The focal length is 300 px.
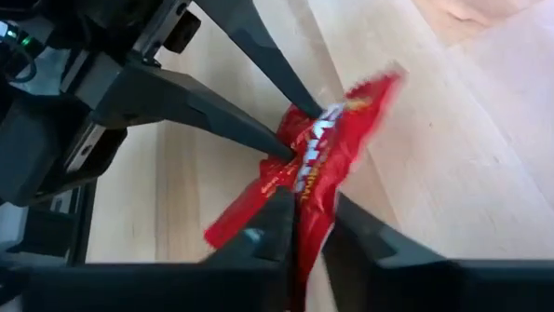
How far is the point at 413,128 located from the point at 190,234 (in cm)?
11.3

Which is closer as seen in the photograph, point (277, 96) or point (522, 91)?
point (522, 91)

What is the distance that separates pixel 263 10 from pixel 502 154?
155 millimetres

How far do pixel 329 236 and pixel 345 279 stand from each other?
0.01 metres

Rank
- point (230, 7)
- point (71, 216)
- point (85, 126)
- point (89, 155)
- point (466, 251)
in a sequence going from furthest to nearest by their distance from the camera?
point (71, 216) → point (89, 155) → point (85, 126) → point (230, 7) → point (466, 251)

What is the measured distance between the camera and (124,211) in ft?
0.61

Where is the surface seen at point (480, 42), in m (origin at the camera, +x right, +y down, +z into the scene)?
(0.077, -0.043, 0.111)

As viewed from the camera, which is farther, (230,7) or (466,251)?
(230,7)

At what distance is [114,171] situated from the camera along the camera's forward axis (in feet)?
0.69

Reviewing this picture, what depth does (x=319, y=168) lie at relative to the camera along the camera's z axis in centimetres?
9.3

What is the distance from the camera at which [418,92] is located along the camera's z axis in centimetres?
11.7

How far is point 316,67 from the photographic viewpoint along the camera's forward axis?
5.90 inches

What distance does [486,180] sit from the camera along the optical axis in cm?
9.5

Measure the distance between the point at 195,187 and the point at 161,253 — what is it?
38 millimetres

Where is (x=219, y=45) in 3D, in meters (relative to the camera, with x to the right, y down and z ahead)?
(-0.039, -0.074, 0.202)

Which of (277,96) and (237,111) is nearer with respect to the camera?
(237,111)

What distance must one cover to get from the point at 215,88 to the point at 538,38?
0.15m

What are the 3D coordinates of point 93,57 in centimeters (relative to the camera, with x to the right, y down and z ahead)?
(-7.1, -3.8, 11.7)

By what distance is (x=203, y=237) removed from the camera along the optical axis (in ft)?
0.48

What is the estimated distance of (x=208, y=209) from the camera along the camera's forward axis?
0.496ft

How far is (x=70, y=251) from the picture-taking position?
20.0cm

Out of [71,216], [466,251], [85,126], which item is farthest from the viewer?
[71,216]

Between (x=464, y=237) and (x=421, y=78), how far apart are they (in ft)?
0.20
